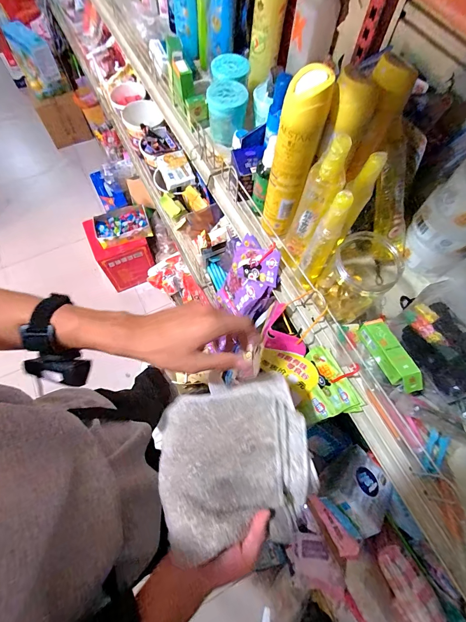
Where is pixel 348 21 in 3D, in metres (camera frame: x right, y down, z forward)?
(0.203, -0.508, 0.543)

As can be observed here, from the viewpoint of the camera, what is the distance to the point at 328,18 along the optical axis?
0.546 meters

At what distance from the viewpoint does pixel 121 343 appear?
33.6 centimetres

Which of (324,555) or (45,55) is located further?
(45,55)

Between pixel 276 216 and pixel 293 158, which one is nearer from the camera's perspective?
pixel 293 158

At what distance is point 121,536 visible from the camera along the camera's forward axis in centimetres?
38.4

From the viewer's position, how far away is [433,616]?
1.858 ft

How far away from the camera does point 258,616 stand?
119.9cm

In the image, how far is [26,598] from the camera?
25.6 centimetres

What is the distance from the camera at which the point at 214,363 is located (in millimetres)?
348

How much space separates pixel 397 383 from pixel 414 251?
8.88 inches

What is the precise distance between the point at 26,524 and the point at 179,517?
143 millimetres

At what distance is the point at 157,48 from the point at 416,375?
0.808 meters

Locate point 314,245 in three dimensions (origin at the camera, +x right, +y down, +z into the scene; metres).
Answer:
(0.107, -0.085, 0.405)

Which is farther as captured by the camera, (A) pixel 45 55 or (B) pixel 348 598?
(A) pixel 45 55

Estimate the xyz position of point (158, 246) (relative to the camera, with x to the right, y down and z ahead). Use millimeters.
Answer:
(-358, -308, 1490)

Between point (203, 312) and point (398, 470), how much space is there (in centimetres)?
33.9

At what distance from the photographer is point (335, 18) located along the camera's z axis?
1.792ft

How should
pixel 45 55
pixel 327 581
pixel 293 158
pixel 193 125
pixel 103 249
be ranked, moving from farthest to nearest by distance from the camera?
1. pixel 45 55
2. pixel 103 249
3. pixel 327 581
4. pixel 193 125
5. pixel 293 158

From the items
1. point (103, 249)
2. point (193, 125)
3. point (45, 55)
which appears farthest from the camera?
point (45, 55)

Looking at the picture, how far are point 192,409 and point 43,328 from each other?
0.644 feet

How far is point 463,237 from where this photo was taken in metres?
0.435

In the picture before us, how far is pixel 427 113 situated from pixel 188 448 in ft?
1.938
